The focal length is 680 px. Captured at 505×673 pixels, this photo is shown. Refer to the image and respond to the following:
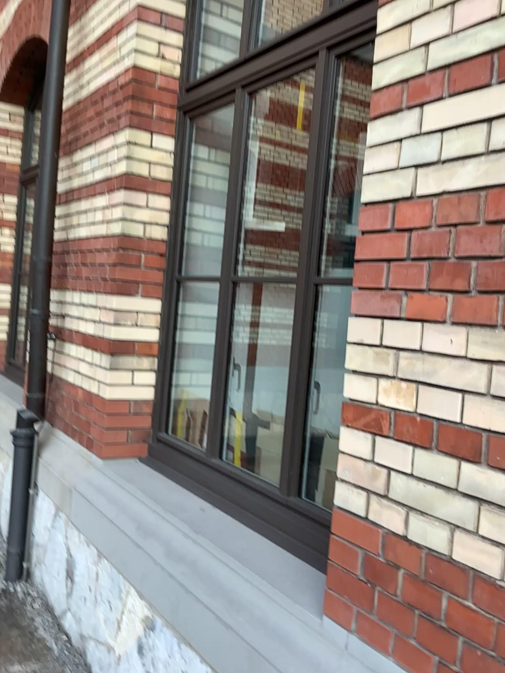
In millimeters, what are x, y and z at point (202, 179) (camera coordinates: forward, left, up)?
(3321, 245, 770)

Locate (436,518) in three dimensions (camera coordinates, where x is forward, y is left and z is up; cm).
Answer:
(147, -40, -39)

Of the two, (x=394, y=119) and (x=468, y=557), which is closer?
(x=468, y=557)

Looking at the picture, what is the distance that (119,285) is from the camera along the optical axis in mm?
3289

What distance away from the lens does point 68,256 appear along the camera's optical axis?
3618mm

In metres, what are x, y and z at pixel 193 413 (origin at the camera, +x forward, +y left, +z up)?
(3.28, 0.29, -0.37)

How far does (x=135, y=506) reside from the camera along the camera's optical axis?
2701mm

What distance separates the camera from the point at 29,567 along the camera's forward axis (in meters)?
3.84

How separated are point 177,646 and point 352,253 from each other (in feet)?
4.92

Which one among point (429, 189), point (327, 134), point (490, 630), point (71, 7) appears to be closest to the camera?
point (490, 630)

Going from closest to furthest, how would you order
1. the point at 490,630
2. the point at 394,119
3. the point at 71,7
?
the point at 490,630, the point at 394,119, the point at 71,7

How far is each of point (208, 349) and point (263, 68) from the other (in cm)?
134

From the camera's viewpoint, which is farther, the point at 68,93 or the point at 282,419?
the point at 68,93

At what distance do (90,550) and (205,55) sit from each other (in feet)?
7.94

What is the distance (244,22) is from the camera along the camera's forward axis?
11.2 feet

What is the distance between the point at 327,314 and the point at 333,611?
96 centimetres

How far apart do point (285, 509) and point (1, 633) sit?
176cm

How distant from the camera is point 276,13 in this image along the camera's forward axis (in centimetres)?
347

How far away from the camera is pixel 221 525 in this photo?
8.17 ft

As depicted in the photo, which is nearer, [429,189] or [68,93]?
[429,189]

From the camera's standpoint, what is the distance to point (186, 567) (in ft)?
7.45

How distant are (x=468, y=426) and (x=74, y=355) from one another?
2531 mm

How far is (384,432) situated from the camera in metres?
1.60
